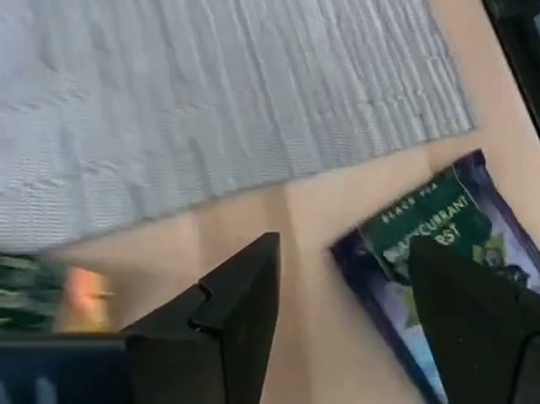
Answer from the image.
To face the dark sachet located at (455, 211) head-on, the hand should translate 4 cm to the right and 0 cm up.
